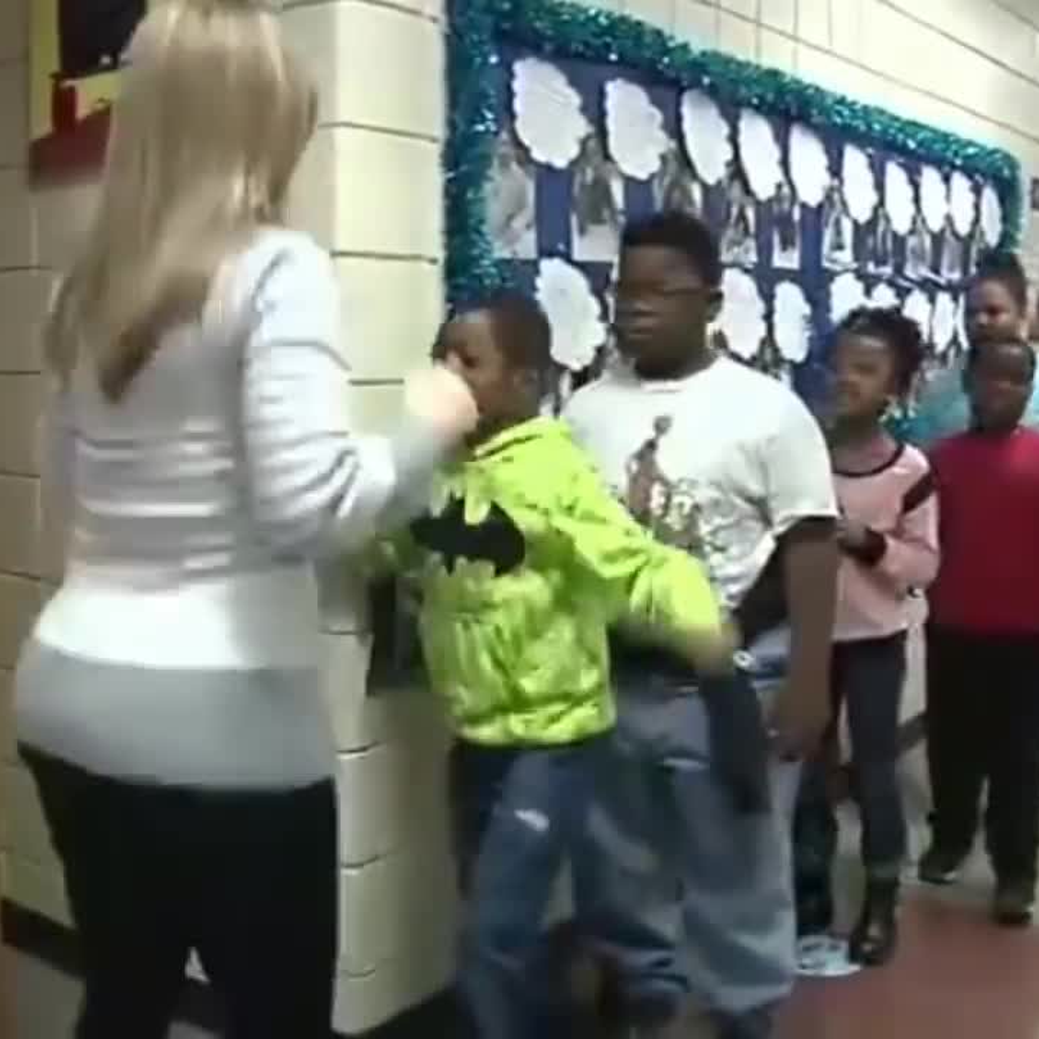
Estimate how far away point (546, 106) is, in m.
3.176
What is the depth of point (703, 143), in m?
3.719
